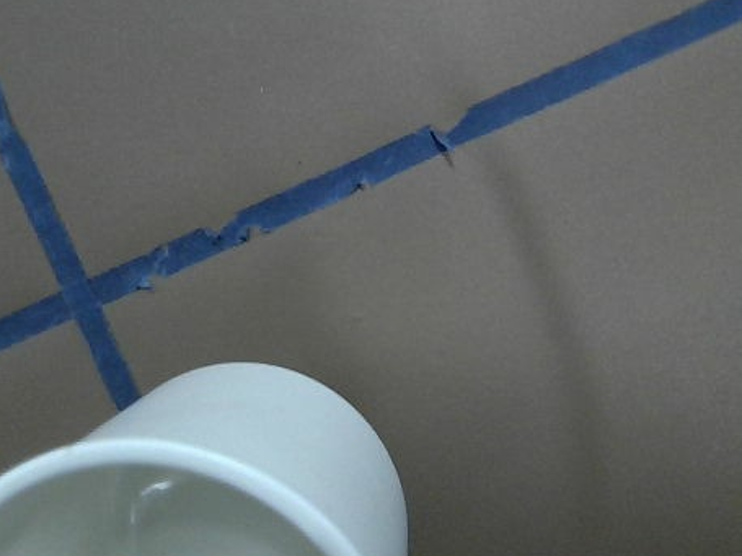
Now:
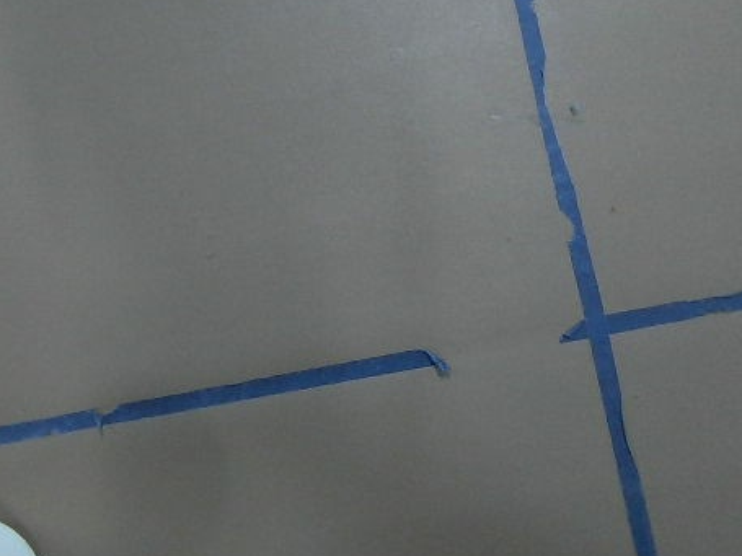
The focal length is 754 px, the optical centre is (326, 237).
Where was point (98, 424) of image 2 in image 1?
[446, 147]
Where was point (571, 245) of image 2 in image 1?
out of view
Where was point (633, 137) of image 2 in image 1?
out of view
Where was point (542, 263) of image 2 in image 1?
out of view
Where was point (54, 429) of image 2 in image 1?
[363, 179]
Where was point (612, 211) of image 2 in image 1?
out of view
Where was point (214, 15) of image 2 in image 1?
out of view
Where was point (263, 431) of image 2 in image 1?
out of view
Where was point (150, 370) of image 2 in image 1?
[511, 34]
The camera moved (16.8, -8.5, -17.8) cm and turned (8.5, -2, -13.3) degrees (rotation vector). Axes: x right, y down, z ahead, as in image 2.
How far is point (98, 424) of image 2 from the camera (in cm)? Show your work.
Match in image 1: (446, 147)
Lens distortion: small
Corrected for the turn = (446, 147) rotated by (-8.5, 2, 13.3) degrees = (477, 291)
Parallax in x = 477 - 98 = 379 px
Pixels from centre = 477 - 326 = 151 px
Depth = (focal length · move right - pixels from centre · move ahead) / parallax = (754 · 16.8 - 151 · (-17.8)) / 379 = (12667.2 - (-2687.8)) / 379 = 15355 / 379 = 40.5 cm
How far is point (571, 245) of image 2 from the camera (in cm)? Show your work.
Match in image 1: out of view, so can't triangulate
Depth by eye ≈ 39.0 cm
